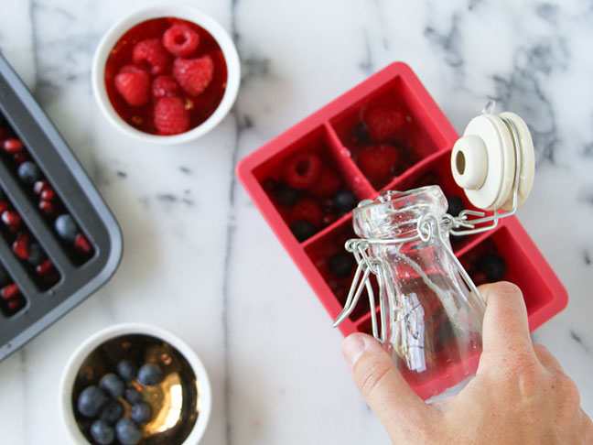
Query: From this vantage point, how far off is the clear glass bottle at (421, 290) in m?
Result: 0.37 m
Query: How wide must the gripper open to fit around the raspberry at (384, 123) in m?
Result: 0.02 m
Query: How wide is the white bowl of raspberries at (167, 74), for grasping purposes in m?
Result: 0.09 m
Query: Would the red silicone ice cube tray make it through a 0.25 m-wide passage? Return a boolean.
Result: True
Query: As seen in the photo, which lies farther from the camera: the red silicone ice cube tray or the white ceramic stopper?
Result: The red silicone ice cube tray
